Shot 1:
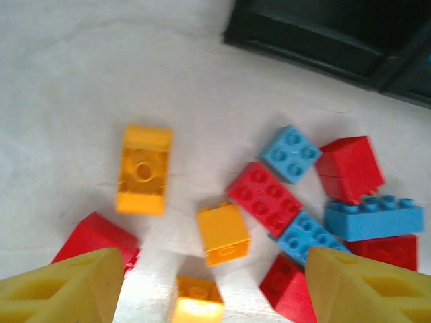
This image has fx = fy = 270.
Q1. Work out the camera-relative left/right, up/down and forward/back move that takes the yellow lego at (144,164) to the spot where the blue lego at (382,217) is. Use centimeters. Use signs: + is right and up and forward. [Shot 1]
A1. [16.8, -3.9, 1.8]

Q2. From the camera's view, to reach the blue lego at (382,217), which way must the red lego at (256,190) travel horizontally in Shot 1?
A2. right

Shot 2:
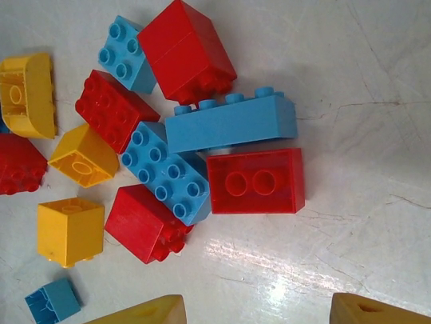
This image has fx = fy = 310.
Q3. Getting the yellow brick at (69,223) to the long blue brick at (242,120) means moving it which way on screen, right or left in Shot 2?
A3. right

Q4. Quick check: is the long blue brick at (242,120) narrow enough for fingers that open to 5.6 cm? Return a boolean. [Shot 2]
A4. True

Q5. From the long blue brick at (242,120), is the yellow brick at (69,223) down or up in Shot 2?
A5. down

